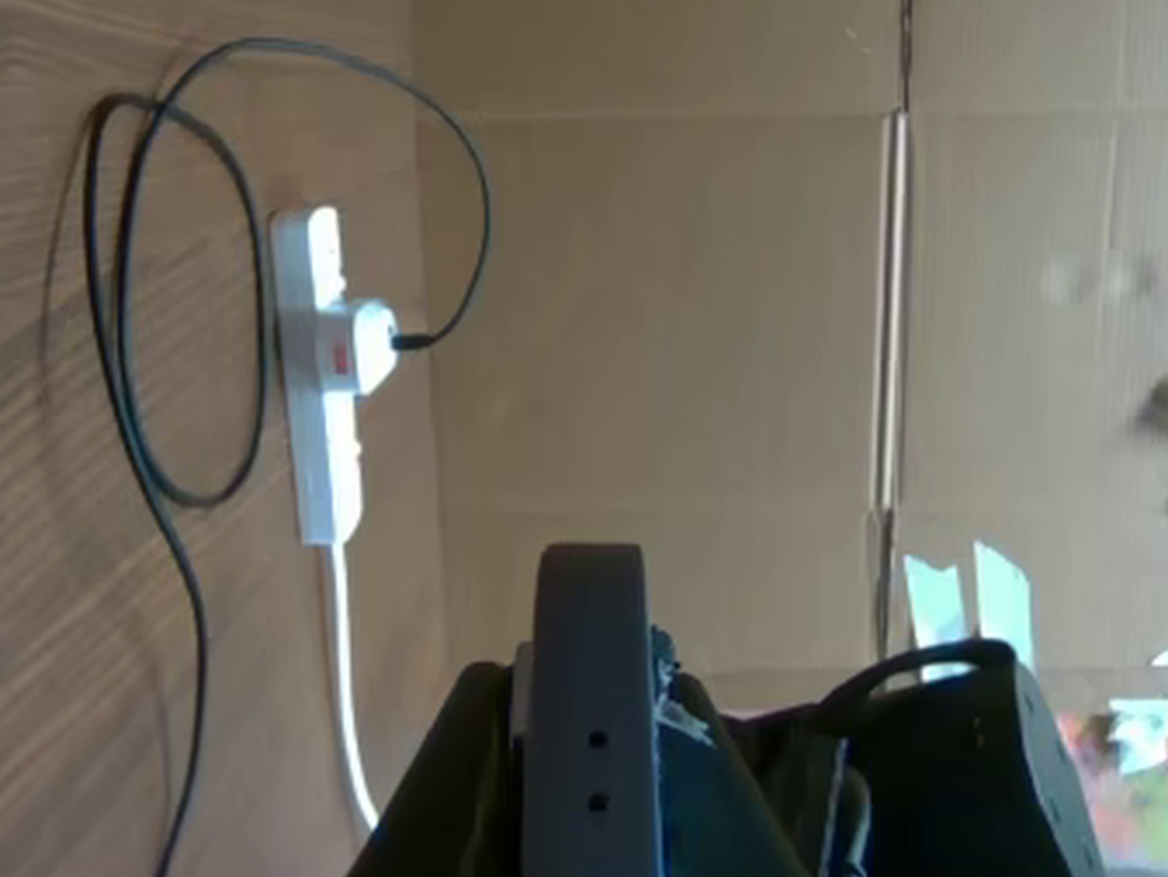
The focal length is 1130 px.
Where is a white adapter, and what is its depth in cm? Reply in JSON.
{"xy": [337, 334], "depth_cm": 64.1}
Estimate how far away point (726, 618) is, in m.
1.116
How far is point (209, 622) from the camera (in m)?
0.544
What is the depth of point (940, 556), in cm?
109.0
